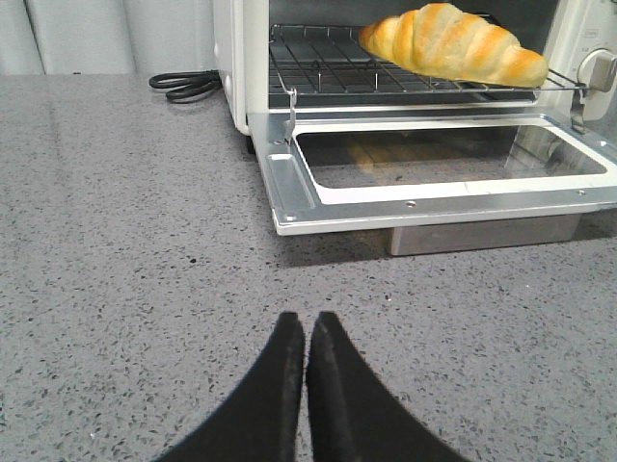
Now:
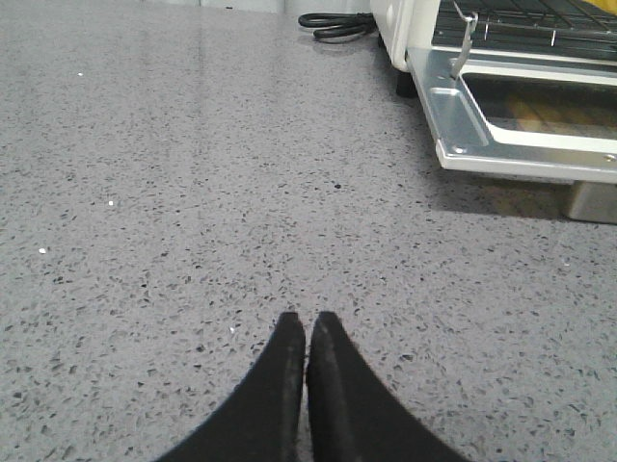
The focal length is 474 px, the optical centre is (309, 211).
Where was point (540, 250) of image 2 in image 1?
[368, 291]
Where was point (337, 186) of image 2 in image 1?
[193, 260]
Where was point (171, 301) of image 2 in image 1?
[28, 420]
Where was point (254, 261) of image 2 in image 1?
[111, 358]
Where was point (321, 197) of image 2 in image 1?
[177, 276]
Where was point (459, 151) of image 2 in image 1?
[290, 219]
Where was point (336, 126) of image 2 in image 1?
[191, 195]
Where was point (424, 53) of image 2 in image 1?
[262, 117]
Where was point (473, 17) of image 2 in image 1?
[293, 91]
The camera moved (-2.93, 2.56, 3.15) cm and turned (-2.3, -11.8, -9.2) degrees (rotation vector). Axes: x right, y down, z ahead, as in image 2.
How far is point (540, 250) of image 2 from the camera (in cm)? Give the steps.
Same point in image 1: (368, 291)
Lens distortion: small
With the camera's turn undone = (368, 291) rotated by (2.3, 11.8, 9.2) degrees = (457, 292)
Shift in x = 457 − 540 = -83 px
Pixels from centre = 457 − 309 = 148 px
Depth = (focal length × move right − pixels from centre × move ahead) ÷ shift = (474 × (-2.93) − 148 × 3.15) ÷ (-83) = (-1388.82 − 466.2) ÷ (-83) = -1855.02 ÷ (-83) = 22.3 cm
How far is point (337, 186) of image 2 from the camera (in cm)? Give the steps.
Same point in image 1: (193, 260)
Lens distortion: small
With the camera's turn undone = (193, 260) rotated by (2.3, 11.8, 9.2) degrees = (288, 229)
Shift in x = 288 − 337 = -49 px
Pixels from centre = 288 − 309 = -21 px
Depth = (focal length × move right − pixels from centre × move ahead) ÷ shift = (474 × (-2.93) − (-21) × 3.15) ÷ (-49) = (-1388.82 − (-66.15)) ÷ (-49) = -1322.67 ÷ (-49) = 27.0 cm
